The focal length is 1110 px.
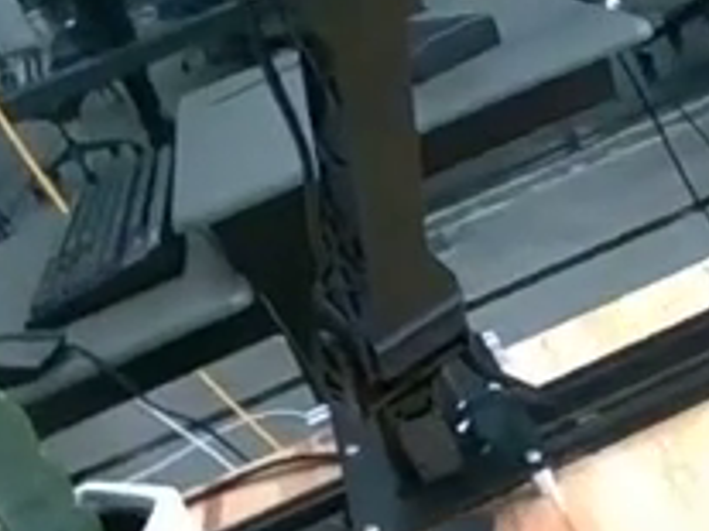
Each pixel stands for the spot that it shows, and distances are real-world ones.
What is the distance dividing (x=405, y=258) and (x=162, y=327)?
0.49m

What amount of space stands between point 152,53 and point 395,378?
3103mm

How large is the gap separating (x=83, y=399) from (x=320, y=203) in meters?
0.52

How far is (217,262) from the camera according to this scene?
1.11m

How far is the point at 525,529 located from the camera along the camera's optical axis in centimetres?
63.1

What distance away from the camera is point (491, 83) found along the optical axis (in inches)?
40.91

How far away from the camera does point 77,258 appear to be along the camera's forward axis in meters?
1.22

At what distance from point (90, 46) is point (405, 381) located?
10.678 feet

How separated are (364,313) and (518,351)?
267 millimetres

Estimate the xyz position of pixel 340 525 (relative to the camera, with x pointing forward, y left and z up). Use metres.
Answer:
(0.681, 0.007, -0.160)

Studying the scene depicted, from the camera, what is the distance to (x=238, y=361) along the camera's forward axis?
1034 millimetres

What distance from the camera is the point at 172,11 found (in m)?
3.70

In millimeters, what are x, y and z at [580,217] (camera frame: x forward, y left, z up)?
(3311, -687, 144)

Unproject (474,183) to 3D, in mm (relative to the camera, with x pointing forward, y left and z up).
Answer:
(3694, -408, 268)

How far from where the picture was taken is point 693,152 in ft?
11.19

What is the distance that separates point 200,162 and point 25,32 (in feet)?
8.86

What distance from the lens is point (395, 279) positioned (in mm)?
591

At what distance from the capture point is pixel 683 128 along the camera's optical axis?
358.6 cm
